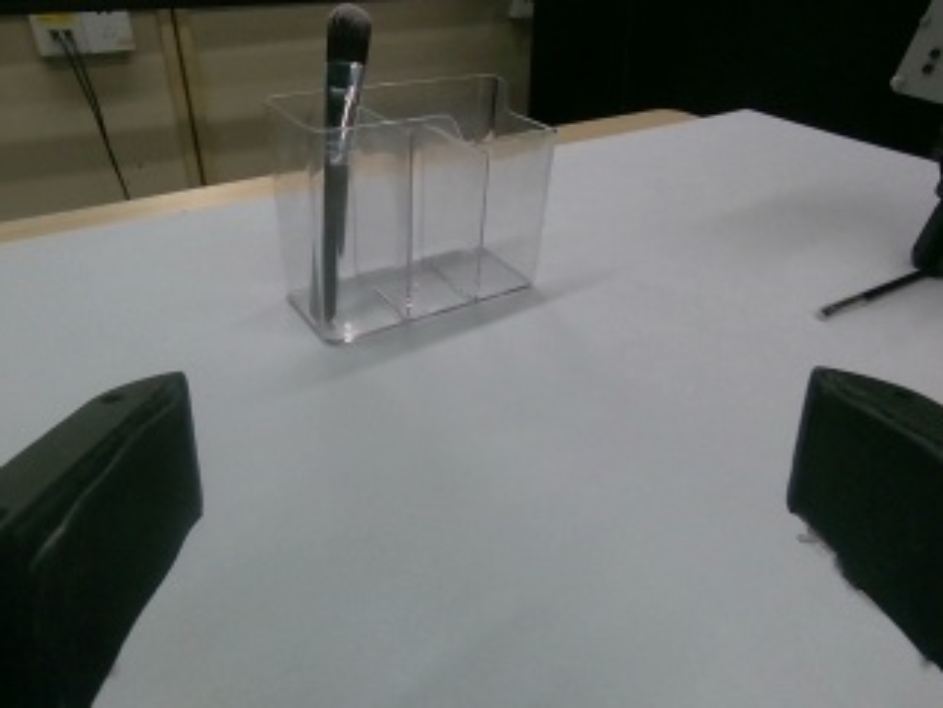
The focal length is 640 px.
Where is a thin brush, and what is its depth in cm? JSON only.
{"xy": [873, 293], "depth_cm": 35.9}
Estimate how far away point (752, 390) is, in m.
0.284
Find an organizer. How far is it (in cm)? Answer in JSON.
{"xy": [440, 190], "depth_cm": 28.5}
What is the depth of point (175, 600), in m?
0.190
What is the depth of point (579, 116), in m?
1.534
